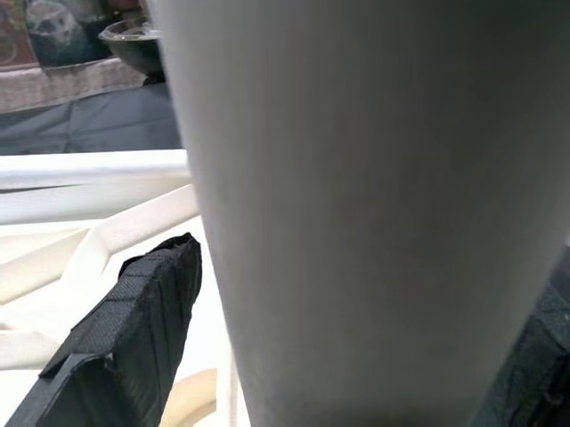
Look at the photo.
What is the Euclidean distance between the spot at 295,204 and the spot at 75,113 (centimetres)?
Best guess: 51.4cm.

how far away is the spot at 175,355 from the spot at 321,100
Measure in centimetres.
Looks like 6.7cm.

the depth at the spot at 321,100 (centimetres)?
Maybe 3.9cm.

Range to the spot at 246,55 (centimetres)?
Roughly 4.5cm from the viewpoint.

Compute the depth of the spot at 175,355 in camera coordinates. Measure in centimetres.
About 8.0cm.

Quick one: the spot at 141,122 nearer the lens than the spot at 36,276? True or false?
False.

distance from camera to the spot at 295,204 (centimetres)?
About 5.2cm from the camera.

